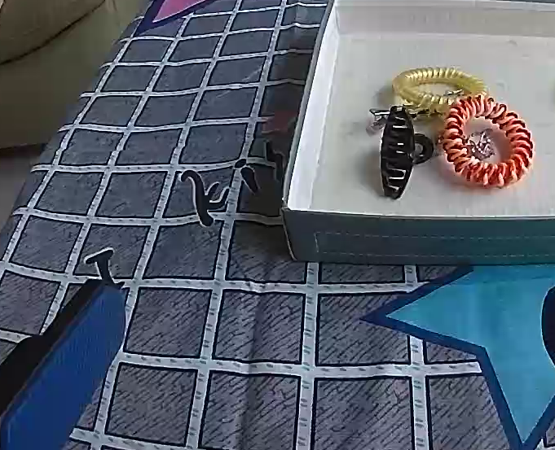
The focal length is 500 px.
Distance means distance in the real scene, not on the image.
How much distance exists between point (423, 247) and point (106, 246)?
160 millimetres

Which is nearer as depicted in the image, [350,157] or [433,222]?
[433,222]

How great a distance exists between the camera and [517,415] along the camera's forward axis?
166mm

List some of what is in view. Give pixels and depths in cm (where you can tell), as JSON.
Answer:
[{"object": "yellow spiral hair tie", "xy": [437, 81]}, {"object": "orange spiral hair tie", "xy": [486, 141]}, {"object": "grey-blue checked tablecloth", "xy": [245, 438], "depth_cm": 18.0}]

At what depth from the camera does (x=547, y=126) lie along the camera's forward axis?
25.6 cm

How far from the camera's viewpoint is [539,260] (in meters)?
0.202

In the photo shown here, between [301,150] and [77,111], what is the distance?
193 millimetres

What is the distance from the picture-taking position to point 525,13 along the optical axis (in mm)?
310

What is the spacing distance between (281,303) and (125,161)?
144 mm

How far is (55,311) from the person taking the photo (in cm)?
23.4

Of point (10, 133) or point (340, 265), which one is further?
point (10, 133)

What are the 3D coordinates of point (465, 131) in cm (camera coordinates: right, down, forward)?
(10.5, -5.0, 26.2)

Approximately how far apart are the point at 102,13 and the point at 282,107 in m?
0.713

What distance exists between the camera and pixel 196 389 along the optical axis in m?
0.197

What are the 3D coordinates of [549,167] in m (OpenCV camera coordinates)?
(0.143, -0.027, 0.237)

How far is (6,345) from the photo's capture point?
0.728ft

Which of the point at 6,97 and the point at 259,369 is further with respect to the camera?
the point at 6,97

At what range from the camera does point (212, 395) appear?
194mm
